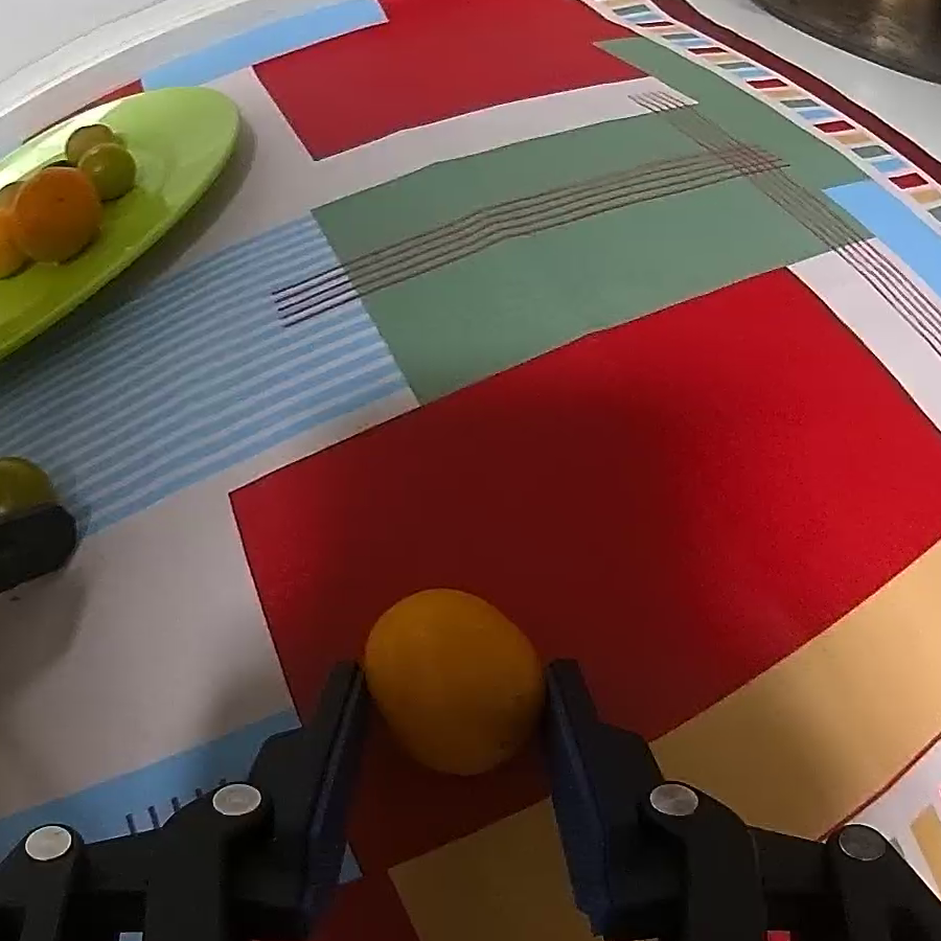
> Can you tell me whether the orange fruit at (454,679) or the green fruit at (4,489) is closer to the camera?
the orange fruit
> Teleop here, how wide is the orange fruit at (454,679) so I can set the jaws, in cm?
2.9 cm
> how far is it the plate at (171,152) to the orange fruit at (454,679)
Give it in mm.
271 mm
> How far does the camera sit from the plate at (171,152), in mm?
245 mm
